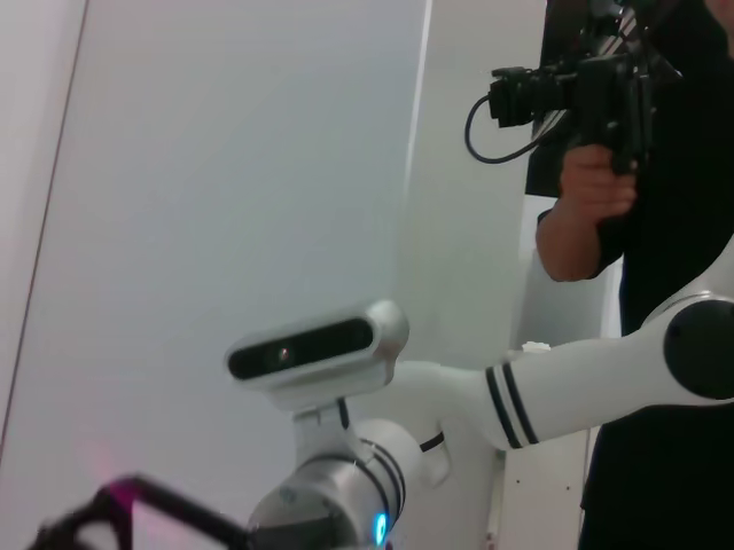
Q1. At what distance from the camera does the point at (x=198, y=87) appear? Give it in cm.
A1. 77.9 centimeters

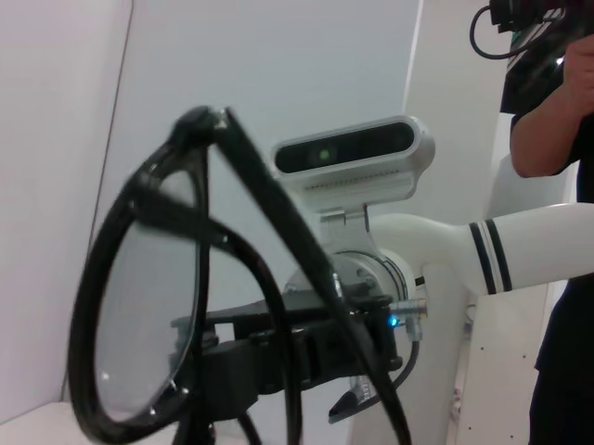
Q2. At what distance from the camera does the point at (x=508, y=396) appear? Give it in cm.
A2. 178.9 centimeters

